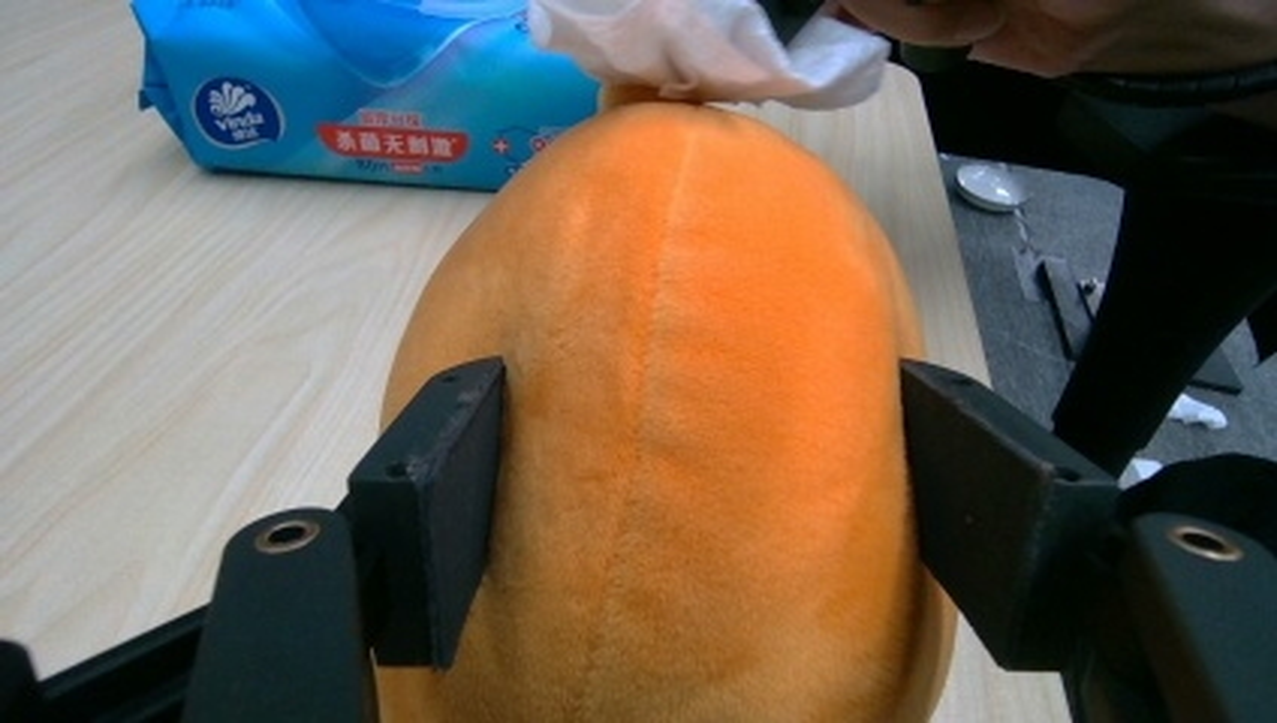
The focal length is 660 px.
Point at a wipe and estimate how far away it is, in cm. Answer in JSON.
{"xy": [697, 49], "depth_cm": 10.8}
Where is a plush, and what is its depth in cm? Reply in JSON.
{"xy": [673, 272], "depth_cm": 8.5}
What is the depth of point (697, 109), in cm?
10.9
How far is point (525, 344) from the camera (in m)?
0.09
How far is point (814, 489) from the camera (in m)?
0.08
